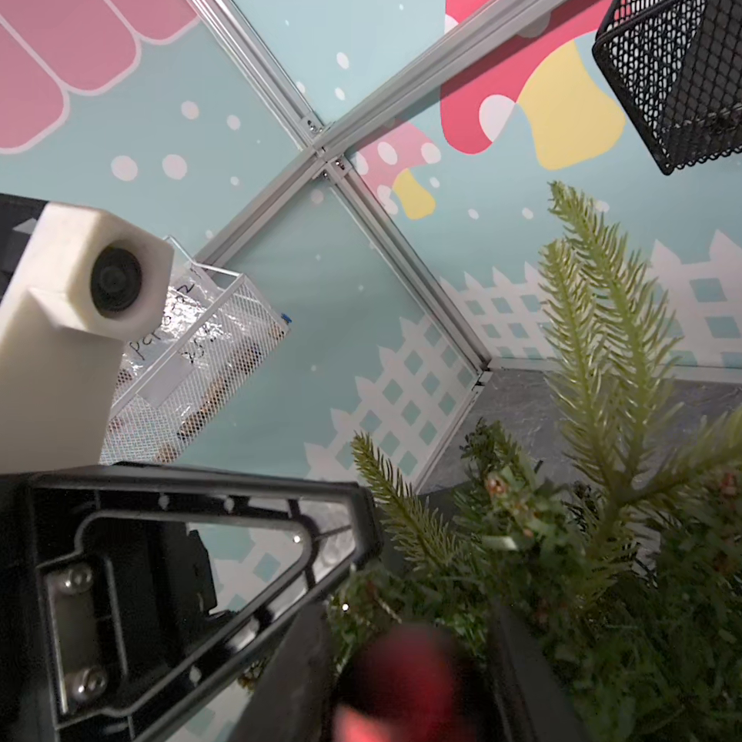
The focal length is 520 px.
Operator: How far is it from the fingertips to the red ornament at x=408, y=726?
Robot: roughly 2.5 centimetres
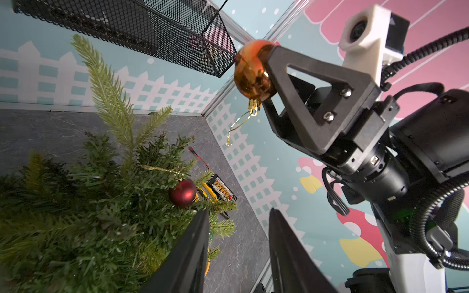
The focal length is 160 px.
Operator: How far is it from the fingertips to the red ornament at x=183, y=193?
Robot: roughly 8.1 centimetres
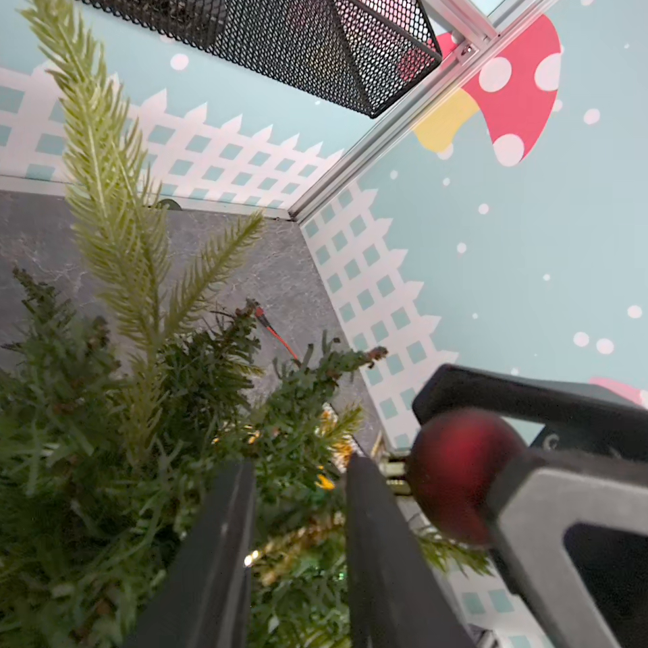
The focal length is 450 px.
Operator: How far is it from the fingertips to the small dark red ball at x=466, y=445?
Robot: roughly 4.0 centimetres
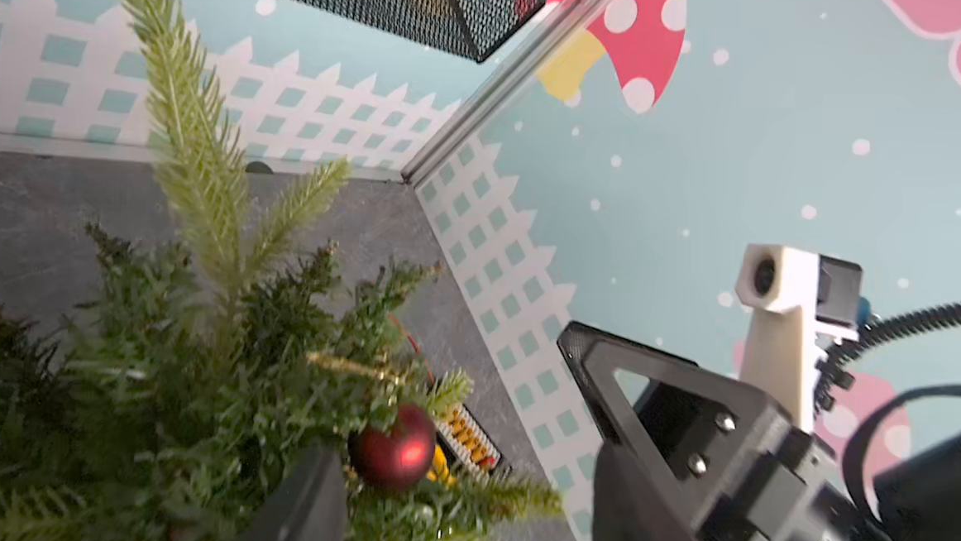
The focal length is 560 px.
Operator: How far is it from the fingertips to the small red ornament at x=394, y=458?
Robot: roughly 7.3 centimetres
